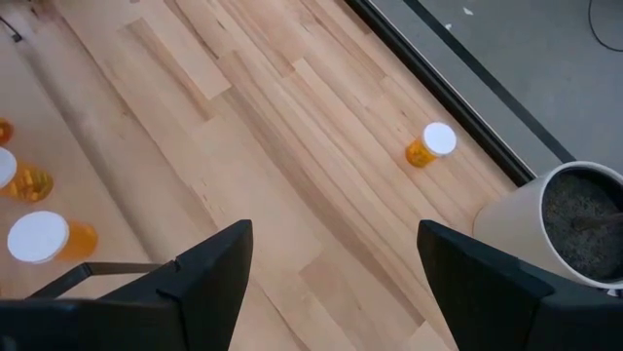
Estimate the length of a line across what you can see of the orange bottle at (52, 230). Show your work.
Actual span ~ 4.3 cm
Endpoints: (51, 212), (54, 260)
Span in pixels = sqrt((54 - 51)**2 + (260 - 212)**2) = 48 px
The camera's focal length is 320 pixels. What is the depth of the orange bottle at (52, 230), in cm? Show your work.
Distance from the camera = focal length * actual span / span in pixels = 320 * 4.3 / 48 = 28.7 cm
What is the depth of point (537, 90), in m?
1.616
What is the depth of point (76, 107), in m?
0.429
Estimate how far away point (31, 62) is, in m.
0.440
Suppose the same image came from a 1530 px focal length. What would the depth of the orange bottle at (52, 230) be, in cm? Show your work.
Distance from the camera = focal length * actual span / span in pixels = 1530 * 4.3 / 48 = 137.1 cm
